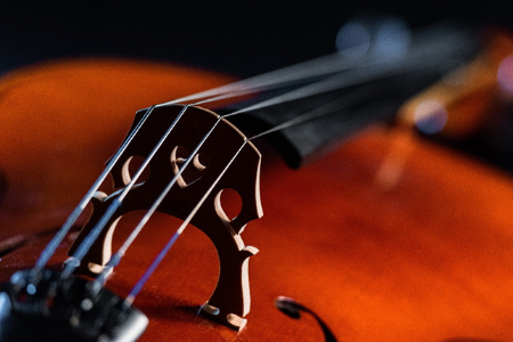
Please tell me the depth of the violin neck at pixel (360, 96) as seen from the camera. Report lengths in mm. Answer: 430 mm or so.
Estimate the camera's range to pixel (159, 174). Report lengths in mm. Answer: About 293 mm.
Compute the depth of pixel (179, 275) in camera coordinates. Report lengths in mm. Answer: The depth is 311 mm.
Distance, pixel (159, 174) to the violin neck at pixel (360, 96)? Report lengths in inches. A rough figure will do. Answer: About 6 in, straight-line.
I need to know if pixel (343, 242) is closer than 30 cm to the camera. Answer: no
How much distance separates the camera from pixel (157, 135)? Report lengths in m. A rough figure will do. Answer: Looks like 0.29 m.
